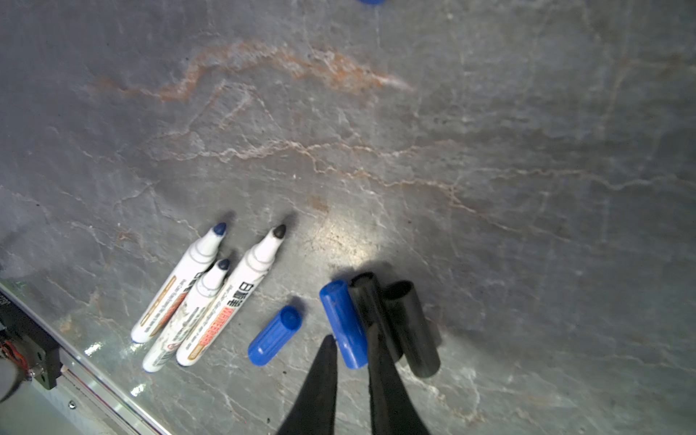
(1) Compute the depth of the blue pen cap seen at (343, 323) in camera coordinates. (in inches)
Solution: About 4.1 in.
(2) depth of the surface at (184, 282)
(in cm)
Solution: About 13.2 cm.
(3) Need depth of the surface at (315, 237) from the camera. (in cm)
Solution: About 11.2 cm.
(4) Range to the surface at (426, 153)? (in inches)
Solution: About 3.4 in.
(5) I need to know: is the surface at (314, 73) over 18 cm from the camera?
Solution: No.
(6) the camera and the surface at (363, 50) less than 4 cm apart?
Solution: No.
